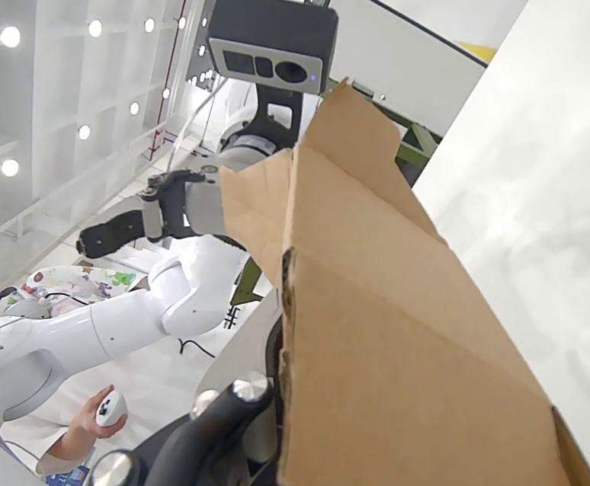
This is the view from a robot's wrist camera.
Prompt: The point at [42, 45] or the point at [298, 21], farther from camera?
Response: The point at [42, 45].

Prompt: The point at [117, 30] or the point at [370, 314], farther from camera?
Response: The point at [117, 30].

Prompt: The point at [522, 451] or the point at [33, 210], farther from camera?
Response: The point at [33, 210].

Prompt: What distance is the point at [424, 314] from the camera at? Roughly is fine. Write numbers in words.
Response: Nine centimetres.

Prompt: I need the actual distance from the point at [117, 30] to the point at [42, 45], not the on-screen one. Roughly is fine. Write numbers in words.
Response: One hundred fourteen centimetres.

Prompt: Find the real distance, not the image one, between the point at [33, 210] and the point at [424, 314]. Roughly is fine. Write numbers in words.
Response: Five hundred ninety-eight centimetres.

Prompt: Measure how far the point at [370, 314] and the point at [298, 21] are from each other. Roughly is fine. Write numbers in words.
Response: Seventeen centimetres.

